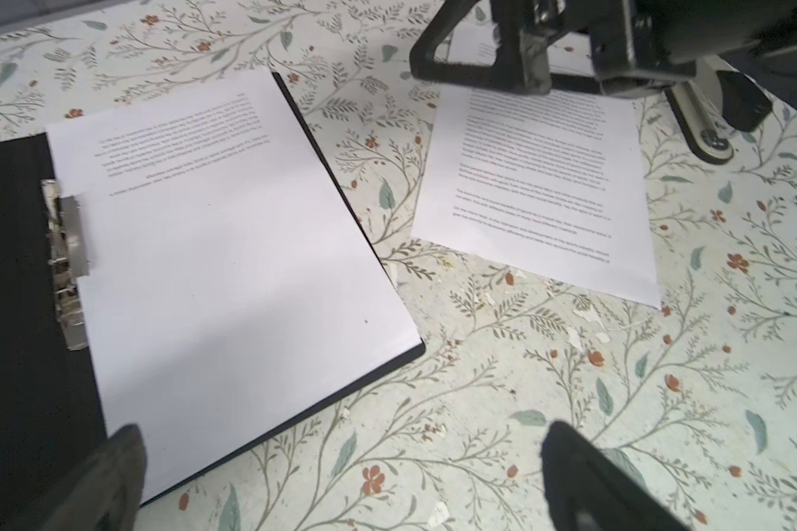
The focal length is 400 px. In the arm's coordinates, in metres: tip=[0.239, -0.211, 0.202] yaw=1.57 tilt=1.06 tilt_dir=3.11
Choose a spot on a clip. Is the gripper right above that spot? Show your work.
Clip: at (67, 255)
Where the gripper would land: (321, 485)
Gap right in the picture: about -0.194 m
Gap up in the picture: about 0.138 m
Picture right, in the arm's axes = (cos(yaw), sin(yaw)) = (cos(1.57), sin(1.57)) = (0.001, 1.000)
Picture up, in the arm's axes = (-sin(yaw), cos(yaw)) = (-1.000, 0.001)
Move = gap right * picture right + gap up * picture up = -0.194 * (0.001, 1.000) + 0.138 * (-1.000, 0.001) = (-0.138, -0.194) m
New position = tip + move = (0.239, -0.211) + (-0.138, -0.194) = (0.101, -0.405) m
Distance to move = sqrt((-0.138)^2 + (-0.194)^2) = 0.238 m
Lined up (within 0.02 m)? 0.238 >= 0.02, so no
